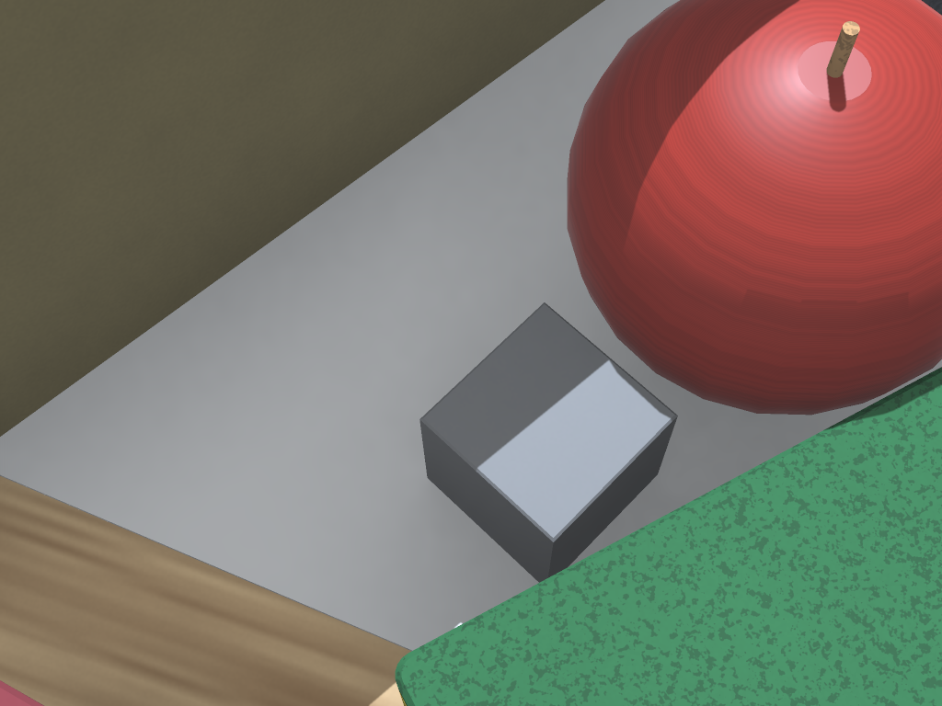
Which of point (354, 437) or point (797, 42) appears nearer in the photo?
point (797, 42)

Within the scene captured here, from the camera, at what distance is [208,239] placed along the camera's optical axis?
0.839ft

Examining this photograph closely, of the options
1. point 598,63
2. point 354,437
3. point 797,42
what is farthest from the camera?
point 598,63

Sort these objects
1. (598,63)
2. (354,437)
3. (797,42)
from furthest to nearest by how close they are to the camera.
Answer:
(598,63), (354,437), (797,42)

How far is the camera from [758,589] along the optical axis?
8.03 inches

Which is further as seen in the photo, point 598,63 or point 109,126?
point 598,63

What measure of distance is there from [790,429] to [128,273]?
0.419 ft

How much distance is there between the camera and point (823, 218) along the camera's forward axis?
0.648 ft

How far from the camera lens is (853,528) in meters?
0.208

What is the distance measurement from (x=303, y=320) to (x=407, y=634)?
67 millimetres

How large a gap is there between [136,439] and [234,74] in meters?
0.075

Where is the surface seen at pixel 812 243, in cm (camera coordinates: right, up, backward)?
(5.1, 1.6, -19.8)

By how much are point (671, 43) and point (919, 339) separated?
61 millimetres

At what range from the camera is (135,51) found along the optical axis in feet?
0.666

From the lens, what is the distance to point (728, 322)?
20.7 centimetres

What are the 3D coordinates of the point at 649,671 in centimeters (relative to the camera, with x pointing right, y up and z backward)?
(2.7, -4.8, -19.9)

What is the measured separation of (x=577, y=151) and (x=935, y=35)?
0.197 feet

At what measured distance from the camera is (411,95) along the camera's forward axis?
0.269 m

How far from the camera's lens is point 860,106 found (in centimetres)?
20.0

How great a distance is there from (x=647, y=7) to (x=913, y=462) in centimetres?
13.0

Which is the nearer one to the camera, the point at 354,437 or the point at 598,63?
the point at 354,437

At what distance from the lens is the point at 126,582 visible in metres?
0.244

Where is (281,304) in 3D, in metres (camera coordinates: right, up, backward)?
(-0.038, 0.010, -0.267)
